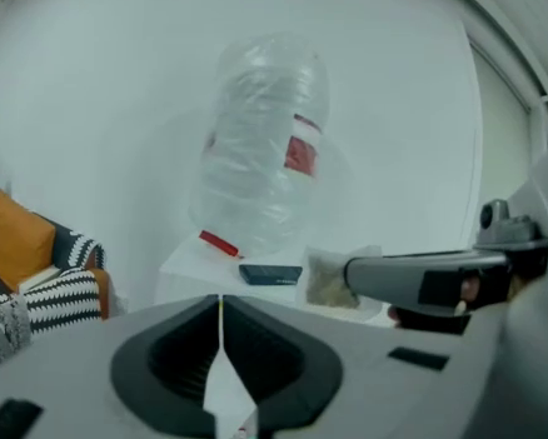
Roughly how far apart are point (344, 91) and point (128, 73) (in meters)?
0.826

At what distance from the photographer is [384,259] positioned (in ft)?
0.410

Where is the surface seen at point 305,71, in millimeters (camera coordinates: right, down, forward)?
(76, -278, 309)

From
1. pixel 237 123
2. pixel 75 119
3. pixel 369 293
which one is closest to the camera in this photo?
pixel 369 293

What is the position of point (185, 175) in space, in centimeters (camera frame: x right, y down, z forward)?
(-29.0, -14.7, 56.7)

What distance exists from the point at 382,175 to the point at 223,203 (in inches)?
24.01

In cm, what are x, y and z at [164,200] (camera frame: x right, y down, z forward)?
(-37.3, -6.2, 57.1)

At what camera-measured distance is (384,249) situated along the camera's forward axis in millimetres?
728

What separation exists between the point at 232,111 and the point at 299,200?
0.212 meters

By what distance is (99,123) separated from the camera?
1.553ft

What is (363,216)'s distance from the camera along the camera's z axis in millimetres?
686

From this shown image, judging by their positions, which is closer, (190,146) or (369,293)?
(369,293)

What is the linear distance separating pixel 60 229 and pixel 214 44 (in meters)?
1.005

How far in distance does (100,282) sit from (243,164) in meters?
0.744

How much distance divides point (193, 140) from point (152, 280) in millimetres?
557

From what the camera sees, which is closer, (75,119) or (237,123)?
(237,123)

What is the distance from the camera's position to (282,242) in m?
0.386

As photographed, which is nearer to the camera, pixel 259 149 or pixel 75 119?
pixel 259 149

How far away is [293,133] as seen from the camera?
0.318 meters

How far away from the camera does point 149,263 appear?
0.603 meters

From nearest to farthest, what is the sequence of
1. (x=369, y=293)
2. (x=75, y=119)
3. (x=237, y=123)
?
(x=369, y=293) → (x=237, y=123) → (x=75, y=119)

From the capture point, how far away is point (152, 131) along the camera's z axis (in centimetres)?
52.1

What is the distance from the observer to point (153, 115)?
1.677ft
